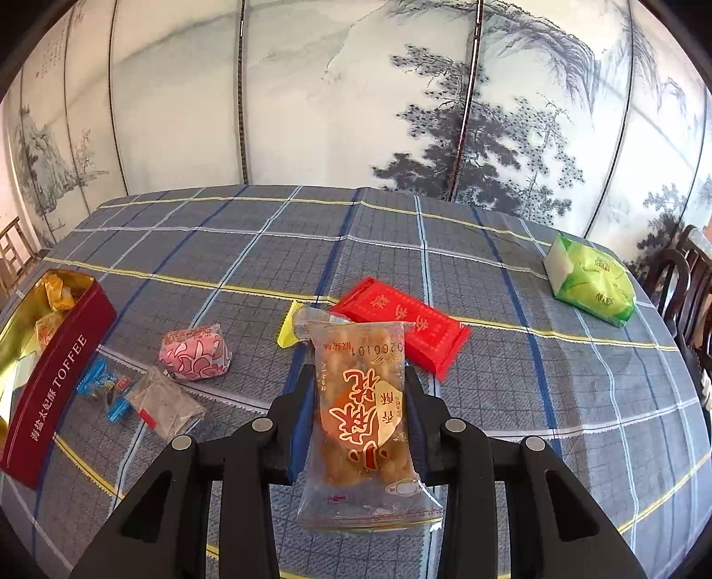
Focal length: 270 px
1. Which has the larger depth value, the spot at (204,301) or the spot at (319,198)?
spot at (319,198)
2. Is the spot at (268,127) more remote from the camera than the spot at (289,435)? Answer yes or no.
yes
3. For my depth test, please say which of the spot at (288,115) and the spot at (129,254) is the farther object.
spot at (288,115)
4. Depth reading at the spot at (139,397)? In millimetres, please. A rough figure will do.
132
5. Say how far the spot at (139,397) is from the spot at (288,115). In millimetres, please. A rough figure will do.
592
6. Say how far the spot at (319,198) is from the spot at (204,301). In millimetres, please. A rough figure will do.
260
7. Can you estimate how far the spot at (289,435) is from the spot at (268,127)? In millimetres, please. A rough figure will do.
645
